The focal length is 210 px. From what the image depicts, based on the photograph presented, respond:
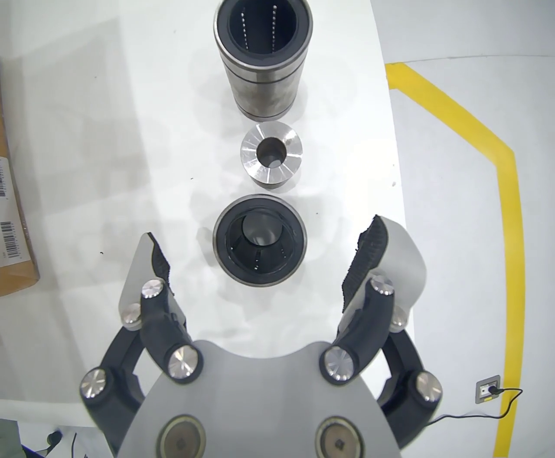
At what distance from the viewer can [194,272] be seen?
0.18m

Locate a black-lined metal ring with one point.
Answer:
(259,240)

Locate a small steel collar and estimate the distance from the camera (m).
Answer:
(271, 153), 0.131 m

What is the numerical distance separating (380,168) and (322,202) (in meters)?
0.06

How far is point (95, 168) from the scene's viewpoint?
0.580 ft

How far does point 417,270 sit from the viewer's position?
0.08m

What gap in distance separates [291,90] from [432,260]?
903 mm

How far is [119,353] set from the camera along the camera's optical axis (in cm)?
7.3

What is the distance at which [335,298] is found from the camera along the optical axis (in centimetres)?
18.3

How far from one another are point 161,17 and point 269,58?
14.6cm

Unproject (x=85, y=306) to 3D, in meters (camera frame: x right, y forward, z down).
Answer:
(-0.175, 0.188, 0.082)

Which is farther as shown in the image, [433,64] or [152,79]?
[433,64]

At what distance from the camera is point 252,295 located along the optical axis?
184 millimetres

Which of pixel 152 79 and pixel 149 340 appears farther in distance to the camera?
pixel 152 79

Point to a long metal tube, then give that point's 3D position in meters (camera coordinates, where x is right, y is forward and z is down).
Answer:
(263, 57), at (-0.003, 0.100, -0.082)

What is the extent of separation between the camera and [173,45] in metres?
0.17

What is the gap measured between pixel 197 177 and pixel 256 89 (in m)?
0.09

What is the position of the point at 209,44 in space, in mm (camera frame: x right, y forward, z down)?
(-50, 165, -147)

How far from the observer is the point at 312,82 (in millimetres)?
166

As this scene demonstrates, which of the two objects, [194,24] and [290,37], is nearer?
[290,37]
